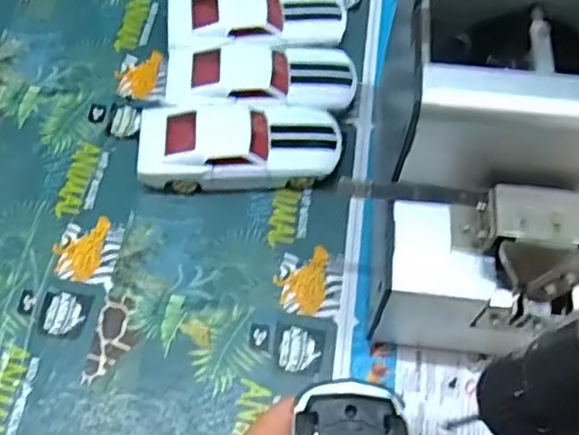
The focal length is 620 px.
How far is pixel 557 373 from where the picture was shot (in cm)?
19.6

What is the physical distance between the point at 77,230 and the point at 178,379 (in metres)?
0.120

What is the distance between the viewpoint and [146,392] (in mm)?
340

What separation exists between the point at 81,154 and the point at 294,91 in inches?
5.99

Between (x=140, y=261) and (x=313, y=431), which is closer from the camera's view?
(x=313, y=431)

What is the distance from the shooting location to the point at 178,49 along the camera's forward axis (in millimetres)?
428

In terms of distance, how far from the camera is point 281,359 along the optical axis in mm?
353

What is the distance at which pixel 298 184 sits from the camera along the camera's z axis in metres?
0.406

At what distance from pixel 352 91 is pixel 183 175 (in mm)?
132

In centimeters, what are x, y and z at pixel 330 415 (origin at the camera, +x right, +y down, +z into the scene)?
(1.8, 9.0, 28.1)

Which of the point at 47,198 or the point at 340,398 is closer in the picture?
the point at 340,398

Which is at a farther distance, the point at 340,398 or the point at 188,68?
the point at 188,68

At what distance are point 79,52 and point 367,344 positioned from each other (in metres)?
0.302

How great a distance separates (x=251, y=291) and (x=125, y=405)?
9.7 cm

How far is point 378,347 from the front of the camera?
0.357 metres

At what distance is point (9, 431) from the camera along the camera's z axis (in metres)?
0.330

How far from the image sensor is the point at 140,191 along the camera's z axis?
1.321ft

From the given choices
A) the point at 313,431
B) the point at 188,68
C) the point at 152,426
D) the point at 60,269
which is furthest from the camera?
the point at 188,68

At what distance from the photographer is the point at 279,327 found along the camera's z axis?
1.188 ft

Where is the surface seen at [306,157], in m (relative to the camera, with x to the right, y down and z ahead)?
(0.011, -0.039, 0.398)

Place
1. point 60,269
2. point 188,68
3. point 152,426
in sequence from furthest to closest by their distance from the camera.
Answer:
point 188,68
point 60,269
point 152,426

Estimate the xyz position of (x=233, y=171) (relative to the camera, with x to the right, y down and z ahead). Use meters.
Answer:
(-0.036, -0.029, 0.387)

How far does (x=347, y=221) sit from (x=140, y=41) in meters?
0.215
